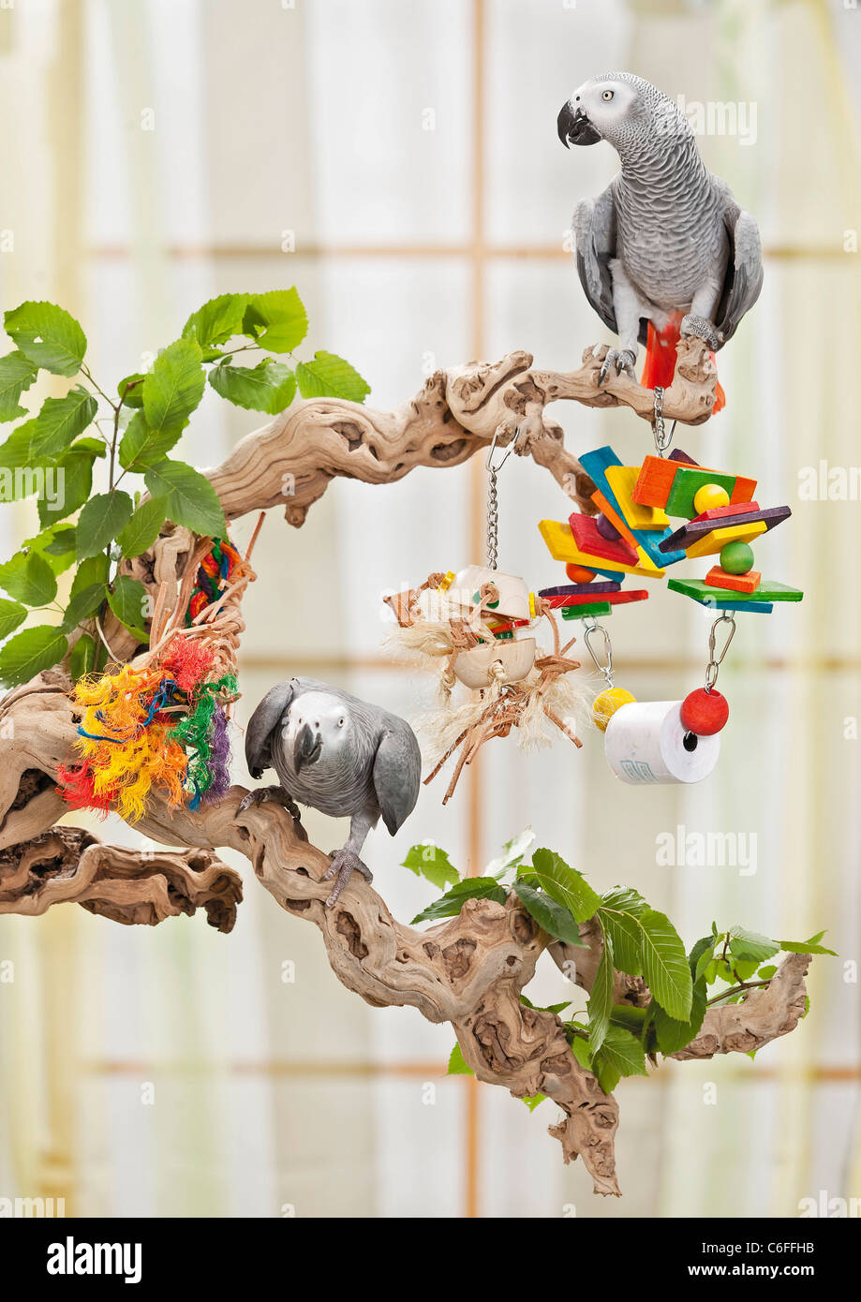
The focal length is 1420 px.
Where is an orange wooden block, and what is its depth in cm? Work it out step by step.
Position in the image: (666, 476)
Opposite edges: (637, 480), (756, 486)
Size in pixels = √((756 − 637)² + (486 − 480)²) = 119 px
Actual size ≈ 8.2 cm
Depth = focal length × actual size / size in pixels = 1420 × 8.2 / 119 = 97.8 cm
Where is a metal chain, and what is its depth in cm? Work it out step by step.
Position in the image: (494, 497)
Opposite edges: (489, 568), (497, 430)
Size in pixels = √((497 − 489)² + (568 − 430)²) = 138 px
Actual size ≈ 10.2 cm
Depth = focal length × actual size / size in pixels = 1420 × 10.2 / 138 = 105.0 cm
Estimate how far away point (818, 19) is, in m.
1.417
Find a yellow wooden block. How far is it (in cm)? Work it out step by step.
Position in the image: (578, 557)
Opposite edges: (541, 534), (661, 577)
Size in pixels = √((661 − 541)² + (577 − 534)²) = 127 px
Actual size ≈ 9.3 cm
Depth = focal length × actual size / size in pixels = 1420 × 9.3 / 127 = 104.0 cm
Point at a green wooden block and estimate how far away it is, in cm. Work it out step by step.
Position in the image: (733, 595)
Opposite edges: (667, 586), (803, 595)
Size in pixels = √((803 − 667)² + (595 − 586)²) = 136 px
Actual size ≈ 9.2 cm
Depth = focal length × actual size / size in pixels = 1420 × 9.2 / 136 = 96.1 cm
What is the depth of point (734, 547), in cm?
96.2
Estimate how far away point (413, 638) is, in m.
0.999
